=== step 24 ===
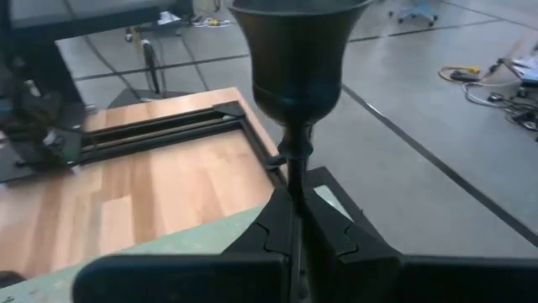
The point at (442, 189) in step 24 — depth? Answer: Around 163.3 centimeters.
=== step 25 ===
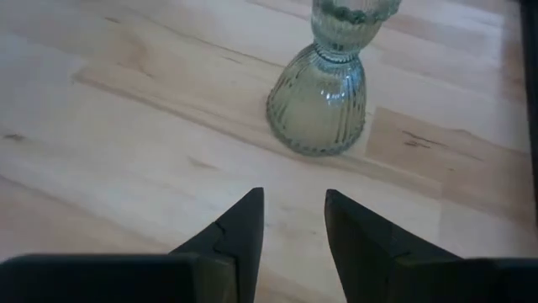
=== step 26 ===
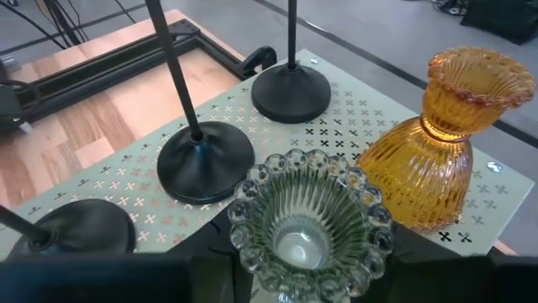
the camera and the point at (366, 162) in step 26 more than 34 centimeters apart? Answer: No.
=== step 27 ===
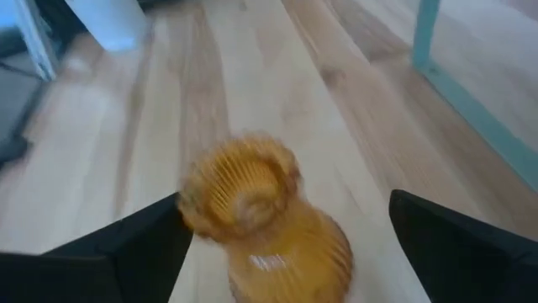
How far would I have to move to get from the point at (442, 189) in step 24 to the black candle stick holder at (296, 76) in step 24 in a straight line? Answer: ~188.0 centimeters
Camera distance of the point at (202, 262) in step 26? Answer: The point at (202, 262) in step 26 sits about 4.0 centimeters away.
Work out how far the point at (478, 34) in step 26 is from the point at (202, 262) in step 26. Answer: I get 276.7 centimeters.
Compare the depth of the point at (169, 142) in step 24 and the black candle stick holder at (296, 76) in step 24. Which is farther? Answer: The point at (169, 142) in step 24 is deeper.
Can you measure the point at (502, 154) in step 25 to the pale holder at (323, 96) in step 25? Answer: Looks like 13.9 centimeters.
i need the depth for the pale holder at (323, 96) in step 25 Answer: I'd say 16.2 centimeters.
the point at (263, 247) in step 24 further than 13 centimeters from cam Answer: No.
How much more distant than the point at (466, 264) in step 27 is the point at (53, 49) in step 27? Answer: About 32.3 centimeters.
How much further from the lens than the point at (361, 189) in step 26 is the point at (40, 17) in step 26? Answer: by 240.4 centimeters
